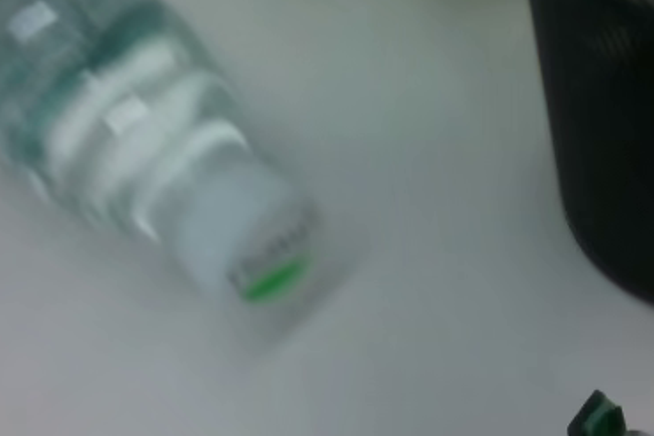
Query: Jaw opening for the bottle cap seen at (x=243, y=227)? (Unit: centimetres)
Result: About 3.1 cm.
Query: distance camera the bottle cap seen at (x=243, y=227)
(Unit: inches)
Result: About 9.5 in.
